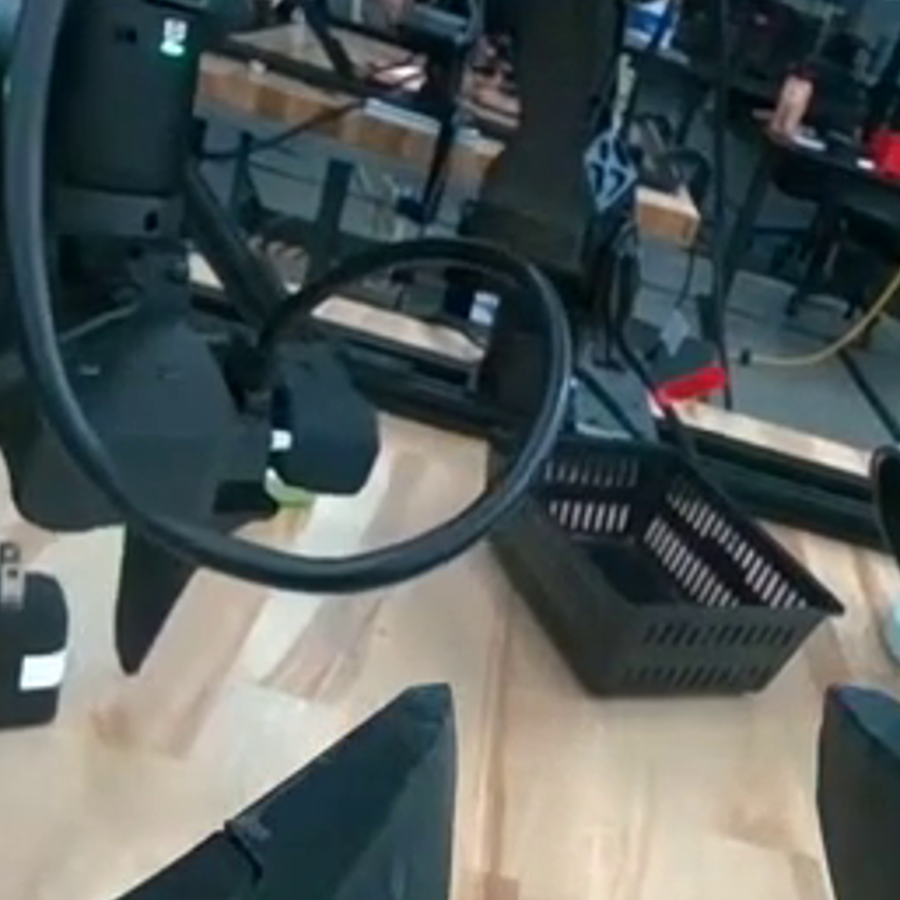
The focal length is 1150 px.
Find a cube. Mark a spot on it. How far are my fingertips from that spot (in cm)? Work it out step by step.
Where the fingertips would meet: pixel (660, 743), depth ~ 10.9 cm
Cube: pixel (5, 667), depth ~ 33.5 cm
Forward = object depth - fingertip depth = 33.5 - 10.9 = 22.6 cm
Right of the fingertips ~ -17.0 cm
Down from the fingertips ~ 1.6 cm
Distance = sqrt(forward**2 + right**2 + down**2) = sqrt(22.6**2 + (-17.0)**2 + 1.6**2) = 28.3 cm
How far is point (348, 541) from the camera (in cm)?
50.9
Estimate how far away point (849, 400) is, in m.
3.861
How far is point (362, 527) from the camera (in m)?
0.526
